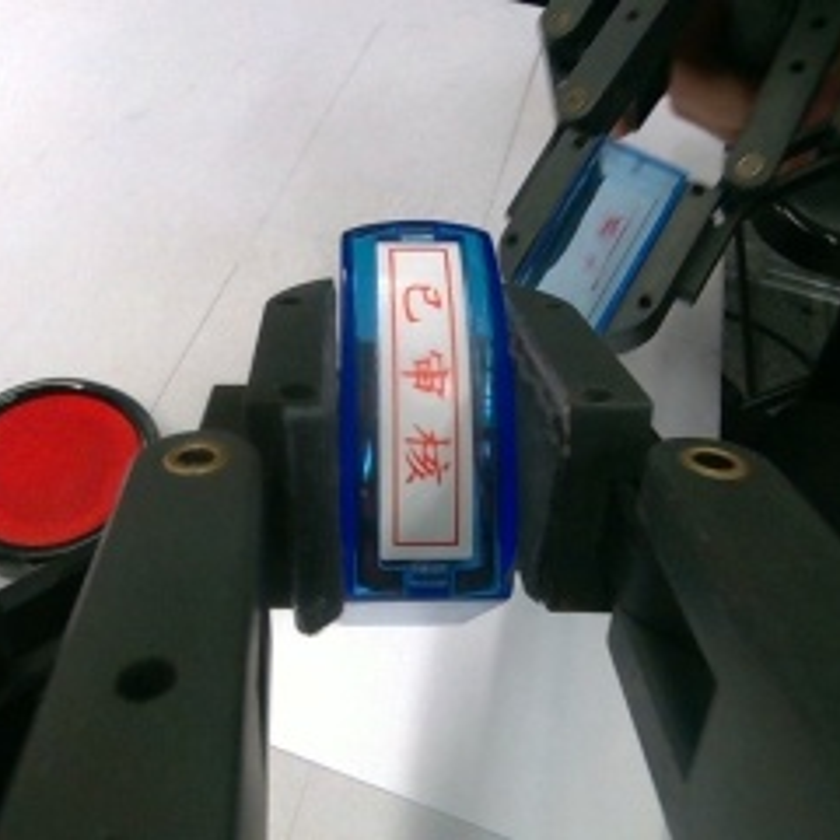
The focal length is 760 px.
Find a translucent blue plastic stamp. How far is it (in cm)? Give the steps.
Pixel: (593, 243)
Endpoints: (560, 204), (644, 253)
Apparent span = √((644 − 560)² + (253 − 204)²) = 97 px
Actual span ≈ 2.2 cm
Depth = focal length × actual span ÷ apparent span = 760 × 2.2 ÷ 97 = 17.2 cm
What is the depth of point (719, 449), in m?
0.081
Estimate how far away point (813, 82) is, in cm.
16.1
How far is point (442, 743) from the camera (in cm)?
20.7
